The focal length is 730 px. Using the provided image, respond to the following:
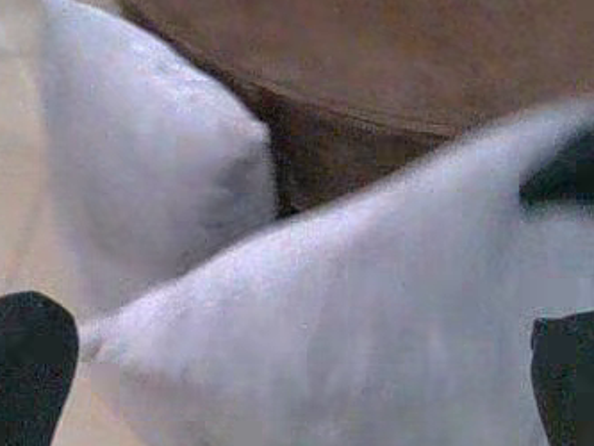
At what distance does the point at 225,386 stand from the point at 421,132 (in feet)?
0.658

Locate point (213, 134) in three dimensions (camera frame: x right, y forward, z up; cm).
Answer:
(-4.8, 41.8, 5.0)

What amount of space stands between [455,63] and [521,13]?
4.4cm

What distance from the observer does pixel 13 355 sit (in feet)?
0.245

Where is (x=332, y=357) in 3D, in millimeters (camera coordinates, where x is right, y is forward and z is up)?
(18, 357, -67)

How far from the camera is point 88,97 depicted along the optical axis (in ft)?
1.534

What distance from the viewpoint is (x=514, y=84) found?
0.422 m

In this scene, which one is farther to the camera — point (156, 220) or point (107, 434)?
point (107, 434)

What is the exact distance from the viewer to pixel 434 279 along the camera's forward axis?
1.093 ft

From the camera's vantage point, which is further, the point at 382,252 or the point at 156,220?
the point at 156,220

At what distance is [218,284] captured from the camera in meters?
0.365

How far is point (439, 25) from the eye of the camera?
0.441 metres

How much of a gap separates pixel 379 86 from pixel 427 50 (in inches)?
1.36

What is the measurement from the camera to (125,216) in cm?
46.0

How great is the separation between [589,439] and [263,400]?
29.4 centimetres

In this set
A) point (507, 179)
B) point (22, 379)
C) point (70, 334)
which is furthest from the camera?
point (507, 179)

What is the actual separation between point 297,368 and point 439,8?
0.755ft

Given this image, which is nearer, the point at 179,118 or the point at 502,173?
the point at 502,173

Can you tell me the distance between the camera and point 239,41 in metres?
0.497

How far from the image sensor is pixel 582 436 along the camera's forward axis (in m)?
0.091

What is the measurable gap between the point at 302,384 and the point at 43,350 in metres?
0.289

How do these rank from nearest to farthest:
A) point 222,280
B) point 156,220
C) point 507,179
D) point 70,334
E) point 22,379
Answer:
point 22,379 < point 70,334 < point 507,179 < point 222,280 < point 156,220

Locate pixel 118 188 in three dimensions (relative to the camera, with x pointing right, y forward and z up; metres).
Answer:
(-0.112, 0.456, 0.021)
